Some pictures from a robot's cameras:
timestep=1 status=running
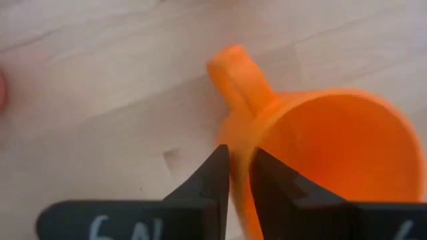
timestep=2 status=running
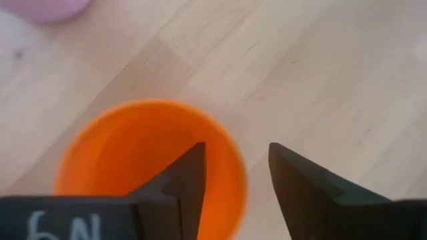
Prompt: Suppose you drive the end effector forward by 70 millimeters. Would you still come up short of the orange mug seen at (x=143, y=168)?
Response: no

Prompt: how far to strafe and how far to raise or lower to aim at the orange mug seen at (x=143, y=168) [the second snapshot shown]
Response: left by 66 millimeters, then down by 40 millimeters

